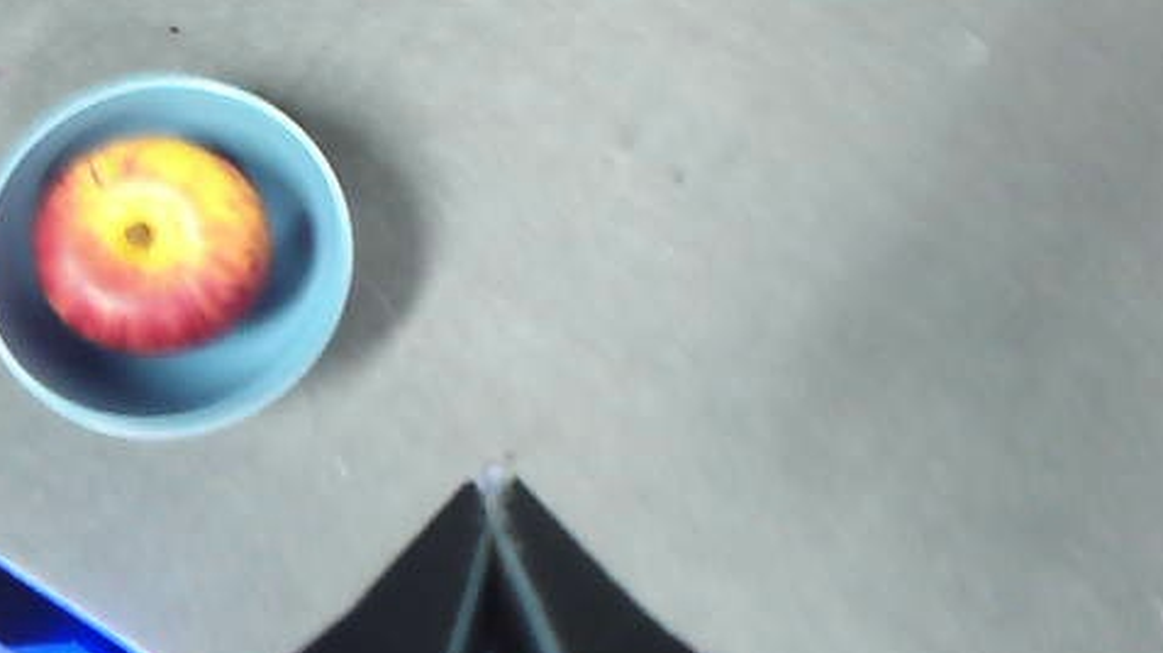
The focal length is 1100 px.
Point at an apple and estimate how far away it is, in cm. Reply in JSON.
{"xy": [149, 227], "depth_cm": 35.1}
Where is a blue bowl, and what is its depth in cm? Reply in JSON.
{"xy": [193, 391], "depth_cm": 38.9}
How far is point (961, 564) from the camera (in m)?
0.404
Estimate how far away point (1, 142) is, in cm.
42.0
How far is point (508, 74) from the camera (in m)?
0.429
